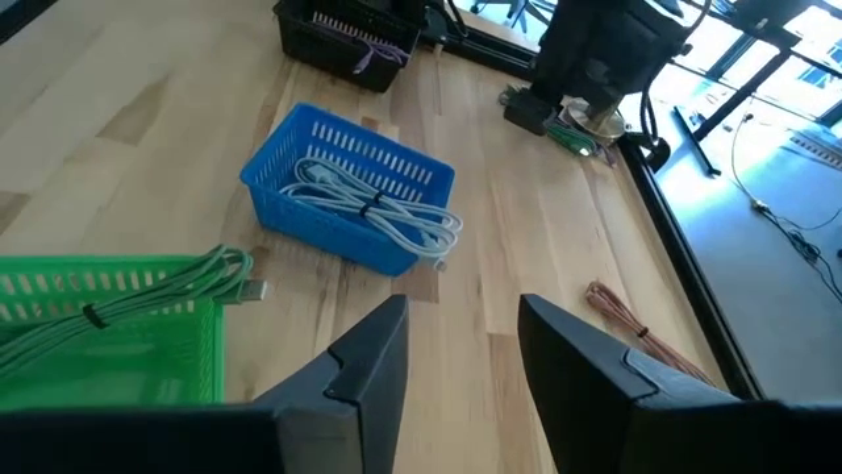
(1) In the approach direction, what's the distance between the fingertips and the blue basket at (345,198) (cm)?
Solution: 25.7 cm.
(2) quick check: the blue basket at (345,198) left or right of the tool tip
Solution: I'm going with left.
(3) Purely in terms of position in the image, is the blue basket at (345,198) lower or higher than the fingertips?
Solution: In the image, the blue basket at (345,198) appears higher than the fingertips.
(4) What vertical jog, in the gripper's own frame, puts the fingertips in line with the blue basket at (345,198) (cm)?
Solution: It's 4.0 cm down in the gripper's frame.
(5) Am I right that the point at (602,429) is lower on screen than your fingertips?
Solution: Yes.
